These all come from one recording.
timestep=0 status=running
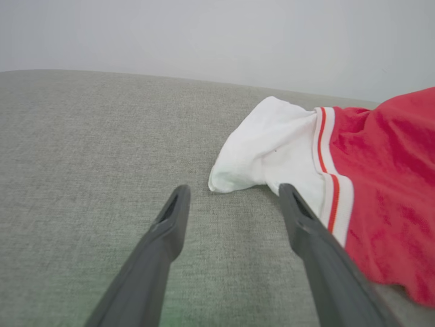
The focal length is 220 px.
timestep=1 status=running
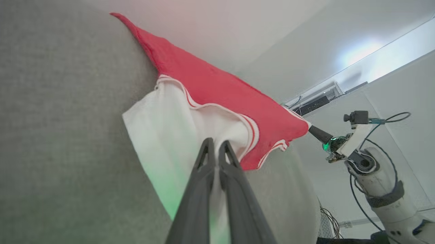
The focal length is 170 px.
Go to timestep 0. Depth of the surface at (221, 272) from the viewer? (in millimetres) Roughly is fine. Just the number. 126
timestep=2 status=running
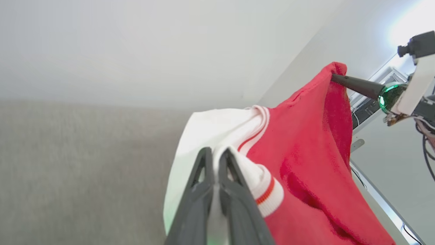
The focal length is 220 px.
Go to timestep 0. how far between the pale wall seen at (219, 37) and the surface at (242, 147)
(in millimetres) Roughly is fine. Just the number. 348
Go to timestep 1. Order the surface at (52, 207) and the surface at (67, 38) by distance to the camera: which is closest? surface at (52, 207)
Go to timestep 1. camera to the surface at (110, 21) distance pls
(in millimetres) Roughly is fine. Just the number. 221
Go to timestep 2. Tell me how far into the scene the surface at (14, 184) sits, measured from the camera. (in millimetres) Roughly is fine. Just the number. 167
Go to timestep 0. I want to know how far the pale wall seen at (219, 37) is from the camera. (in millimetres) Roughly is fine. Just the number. 423
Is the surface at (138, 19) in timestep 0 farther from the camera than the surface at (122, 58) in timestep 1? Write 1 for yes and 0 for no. 1
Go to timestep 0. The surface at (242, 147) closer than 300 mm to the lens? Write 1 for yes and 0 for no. 1
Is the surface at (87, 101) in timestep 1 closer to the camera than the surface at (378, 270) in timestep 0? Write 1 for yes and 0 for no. 0
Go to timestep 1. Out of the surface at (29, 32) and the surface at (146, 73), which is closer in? surface at (29, 32)
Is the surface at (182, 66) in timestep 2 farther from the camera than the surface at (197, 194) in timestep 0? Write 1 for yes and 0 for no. 1
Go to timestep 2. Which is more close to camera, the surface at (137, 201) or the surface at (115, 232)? surface at (115, 232)
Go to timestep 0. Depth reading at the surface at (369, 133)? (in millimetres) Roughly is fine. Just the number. 194
